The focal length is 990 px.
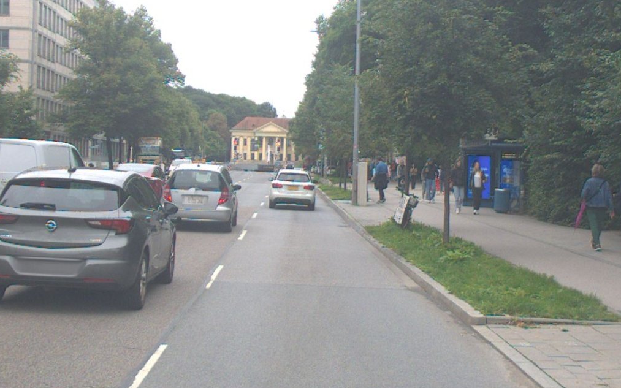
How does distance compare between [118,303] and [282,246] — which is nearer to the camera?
[118,303]

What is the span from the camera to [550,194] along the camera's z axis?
97.7 ft

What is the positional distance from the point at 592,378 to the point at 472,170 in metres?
26.4

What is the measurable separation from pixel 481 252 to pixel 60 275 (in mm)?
9840

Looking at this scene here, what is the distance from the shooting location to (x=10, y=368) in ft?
24.6

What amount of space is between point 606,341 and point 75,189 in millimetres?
5294

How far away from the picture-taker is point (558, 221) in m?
27.9

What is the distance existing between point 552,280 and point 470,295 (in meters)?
1.81

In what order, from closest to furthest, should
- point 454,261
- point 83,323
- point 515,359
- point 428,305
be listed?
1. point 515,359
2. point 83,323
3. point 428,305
4. point 454,261

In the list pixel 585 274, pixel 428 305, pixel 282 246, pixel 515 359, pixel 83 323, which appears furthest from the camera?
pixel 282 246

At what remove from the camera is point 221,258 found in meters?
16.7

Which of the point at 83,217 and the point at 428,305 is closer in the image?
the point at 83,217

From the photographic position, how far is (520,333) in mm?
9762

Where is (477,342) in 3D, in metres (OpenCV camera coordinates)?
(1.58, 1.34, 9.36)

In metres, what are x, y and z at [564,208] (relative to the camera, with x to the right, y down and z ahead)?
(7.44, 0.39, 28.90)

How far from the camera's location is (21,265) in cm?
958

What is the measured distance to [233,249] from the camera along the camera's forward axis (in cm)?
1871

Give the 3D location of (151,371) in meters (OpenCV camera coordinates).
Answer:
(-1.20, 1.28, 7.55)

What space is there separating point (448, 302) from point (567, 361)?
405 centimetres

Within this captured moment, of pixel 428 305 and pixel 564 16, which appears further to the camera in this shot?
pixel 564 16

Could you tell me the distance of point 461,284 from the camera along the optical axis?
1276 centimetres

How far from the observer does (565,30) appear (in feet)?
91.4

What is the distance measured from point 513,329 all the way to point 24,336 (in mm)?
4724
